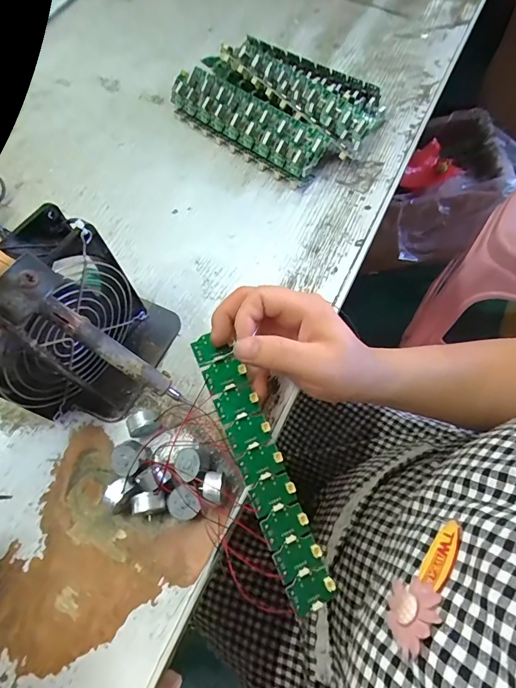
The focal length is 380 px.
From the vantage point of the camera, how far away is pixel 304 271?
366 millimetres

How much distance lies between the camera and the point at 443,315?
0.850 m

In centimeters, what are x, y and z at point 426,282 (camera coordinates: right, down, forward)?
(54.8, -20.0, 124.5)

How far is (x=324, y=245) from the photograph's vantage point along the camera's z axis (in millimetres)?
375

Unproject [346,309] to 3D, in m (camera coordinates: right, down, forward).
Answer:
(0.319, -0.126, 1.385)

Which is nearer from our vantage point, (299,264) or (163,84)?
(299,264)

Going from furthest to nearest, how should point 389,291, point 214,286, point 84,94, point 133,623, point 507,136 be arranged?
1. point 389,291
2. point 507,136
3. point 84,94
4. point 214,286
5. point 133,623

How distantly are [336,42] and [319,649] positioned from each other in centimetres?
70.0

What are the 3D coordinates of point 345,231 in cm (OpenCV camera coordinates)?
(8.8, -11.3, 38.3)

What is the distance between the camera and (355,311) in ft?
4.563

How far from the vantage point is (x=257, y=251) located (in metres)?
0.378

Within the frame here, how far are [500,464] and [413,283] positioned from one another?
1.126 meters

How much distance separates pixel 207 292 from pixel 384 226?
29.43 inches

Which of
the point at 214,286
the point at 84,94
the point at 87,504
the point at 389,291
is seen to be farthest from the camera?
the point at 389,291

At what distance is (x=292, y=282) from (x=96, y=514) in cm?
25.0

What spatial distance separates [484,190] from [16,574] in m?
1.078

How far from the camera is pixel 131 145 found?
0.459 m

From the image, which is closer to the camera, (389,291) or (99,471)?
(99,471)

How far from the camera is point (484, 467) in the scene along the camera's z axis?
0.764 feet

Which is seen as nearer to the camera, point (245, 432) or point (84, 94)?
point (245, 432)

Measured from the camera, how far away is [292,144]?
0.395 metres

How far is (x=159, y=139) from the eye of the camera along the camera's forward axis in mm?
457

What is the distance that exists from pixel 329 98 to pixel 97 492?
44.8 centimetres
